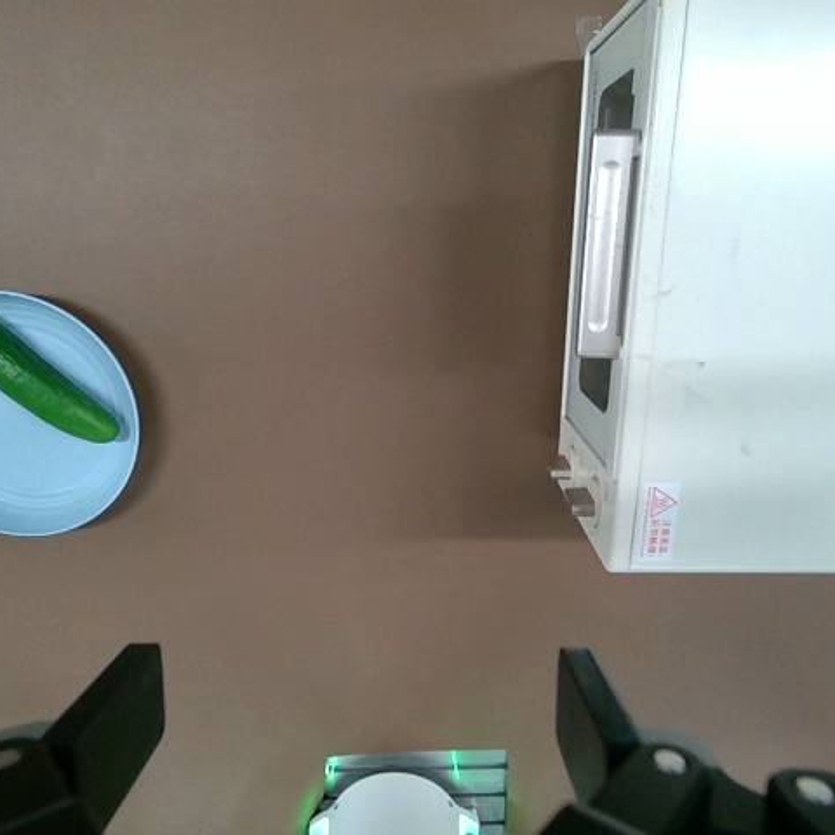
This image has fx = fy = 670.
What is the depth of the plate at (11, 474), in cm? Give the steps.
Actual span ≈ 22.5 cm
Opposite edges: (9, 293), (9, 533)
Span in pixels = 533 - 293 = 240 px
Depth = focal length * actual span / span in pixels = 670 * 22.5 / 240 = 62.8 cm
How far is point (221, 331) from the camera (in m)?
0.60
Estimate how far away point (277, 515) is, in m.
0.65
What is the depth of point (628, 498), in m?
0.43
